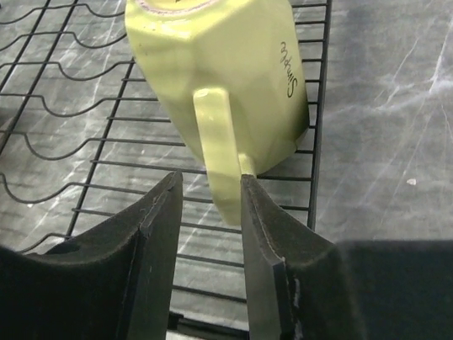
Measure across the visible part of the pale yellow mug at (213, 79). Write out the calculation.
Real span ≈ 6.9 cm
Edge pixels: (163, 107), (296, 34)
Span in the image = √((296 − 163)² + (107 − 34)²) = 152 px
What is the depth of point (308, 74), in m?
0.268
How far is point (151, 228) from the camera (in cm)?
8.9
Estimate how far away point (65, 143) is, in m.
0.282
